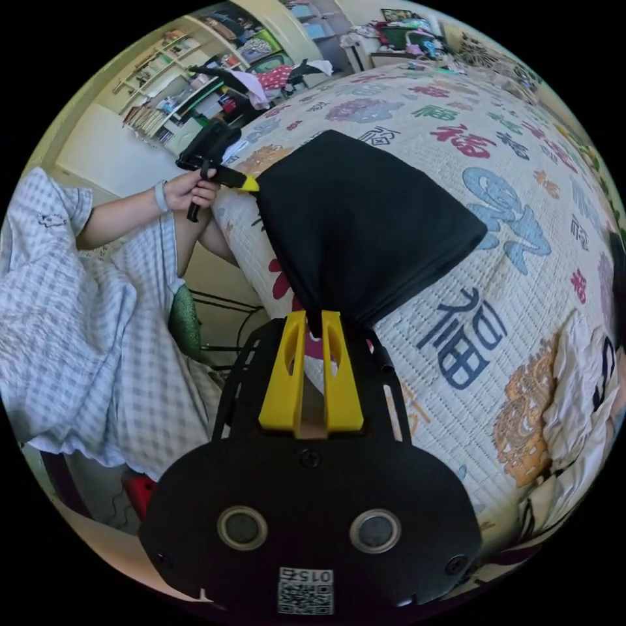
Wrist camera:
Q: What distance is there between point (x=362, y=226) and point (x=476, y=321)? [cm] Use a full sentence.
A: Point (x=362, y=226) and point (x=476, y=321) sit about 15.1 cm from each other.
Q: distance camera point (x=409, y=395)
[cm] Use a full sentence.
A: Point (x=409, y=395) lies at roughly 15.1 cm from the camera.
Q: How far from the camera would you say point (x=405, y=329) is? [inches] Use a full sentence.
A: Relative to the camera, point (x=405, y=329) sits at a depth of 6.6 in.
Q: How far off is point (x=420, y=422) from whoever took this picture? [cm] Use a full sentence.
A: In camera coordinates, point (x=420, y=422) has a depth of 14.1 cm.
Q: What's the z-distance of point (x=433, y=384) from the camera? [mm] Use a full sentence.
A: Measured from the camera, point (x=433, y=384) is 141 mm away.
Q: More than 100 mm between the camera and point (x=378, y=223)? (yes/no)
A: Yes.
